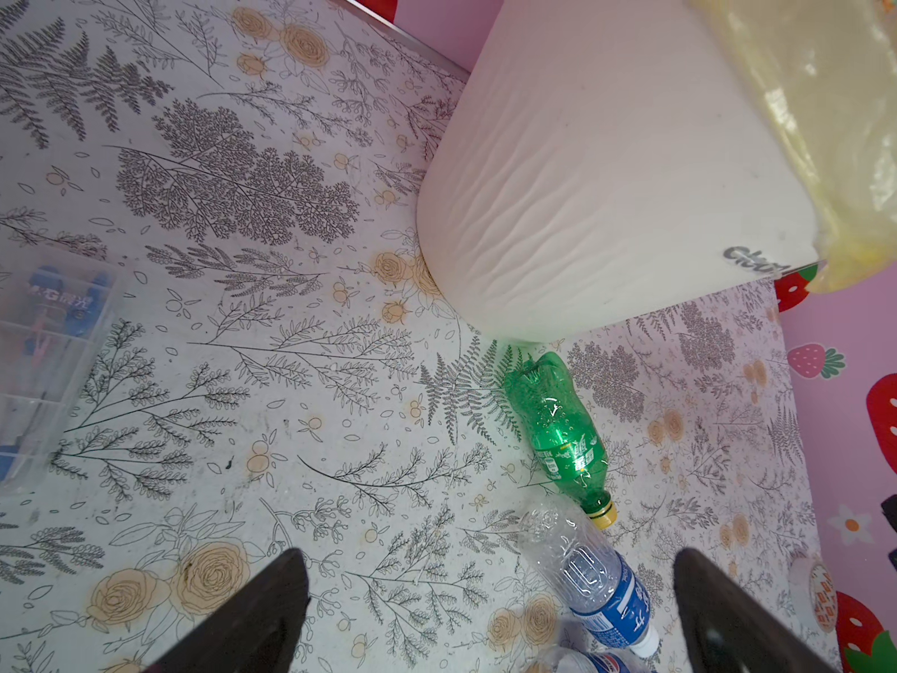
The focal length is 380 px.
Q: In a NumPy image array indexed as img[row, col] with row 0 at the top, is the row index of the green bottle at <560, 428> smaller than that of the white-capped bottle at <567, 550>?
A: yes
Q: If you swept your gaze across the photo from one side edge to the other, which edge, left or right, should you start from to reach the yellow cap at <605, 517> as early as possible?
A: right
